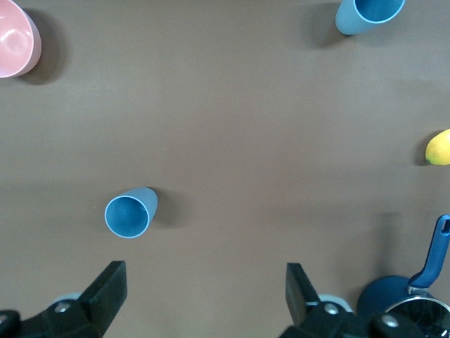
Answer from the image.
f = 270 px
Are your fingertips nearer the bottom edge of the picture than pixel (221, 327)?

no

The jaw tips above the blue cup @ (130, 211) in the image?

no

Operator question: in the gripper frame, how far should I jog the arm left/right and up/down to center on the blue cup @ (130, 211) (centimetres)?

left: 17.6 cm and down: 6.5 cm

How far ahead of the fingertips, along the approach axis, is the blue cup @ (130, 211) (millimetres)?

~369 mm

